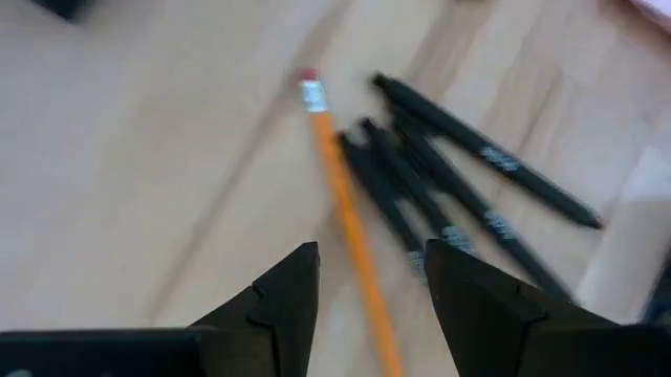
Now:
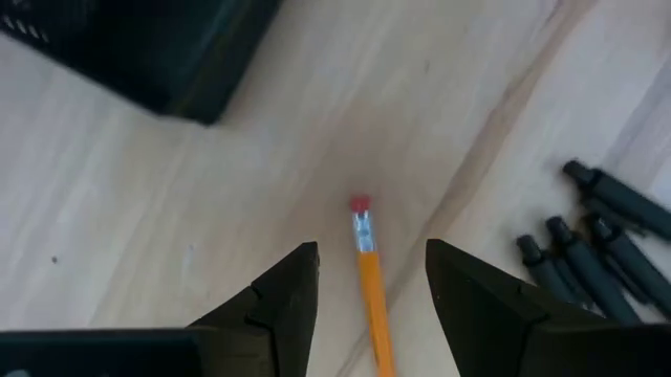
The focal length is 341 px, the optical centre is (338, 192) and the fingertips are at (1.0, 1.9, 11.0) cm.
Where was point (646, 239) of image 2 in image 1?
[441, 140]
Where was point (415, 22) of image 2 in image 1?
out of view
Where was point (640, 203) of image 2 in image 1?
[430, 107]
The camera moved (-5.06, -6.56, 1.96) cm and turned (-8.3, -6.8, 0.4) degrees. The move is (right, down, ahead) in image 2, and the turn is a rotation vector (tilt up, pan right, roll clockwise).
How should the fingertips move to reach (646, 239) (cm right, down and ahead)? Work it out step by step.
Match in image 1: (441, 140)
Lens distortion: small
Without the rotation = (441, 140) rotated by (8.3, 6.8, -0.4) degrees = (491, 83)
Disparity in y = 83 - 239 = -156 px
Pixels from centre = 83 - 192 = -109 px
Depth = (focal length * move down - pixels from centre * move ahead) / disparity = (341 * (-6.56) - (-109) * 1.96) / (-156) = (-2236.96 - (-213.64)) / (-156) = -2023.32 / (-156) = 13.0 cm
Right of the camera ≈ 11.9 cm
Down from the camera ≈ 1.8 cm
Offset = (right, down, depth) - fingertips = (11.9, 1.8, 13.0) - (1.0, 1.9, 11.0) = (10.9, -0.1, 2.0) cm
Would closing now pinch that exact spot? no
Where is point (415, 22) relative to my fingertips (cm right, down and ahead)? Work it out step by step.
Match in image 1: out of view, so can't triangulate
Depth by eye ≈ 11.5 cm
Right of the camera = (x - centre x) * depth / focal length = (415 - 338) * 11.5 / 341 = 2.6 cm
Down from the camera = (y - centre y) * depth / focal length = (22 - 192) * 11.5 / 341 = -5.7 cm
Offset = (right, down, depth) - fingertips = (2.6, -5.7, 11.5) - (1.0, 1.9, 11.0) = (1.6, -7.6, 0.5) cm
Would closing now pinch that exact spot? no
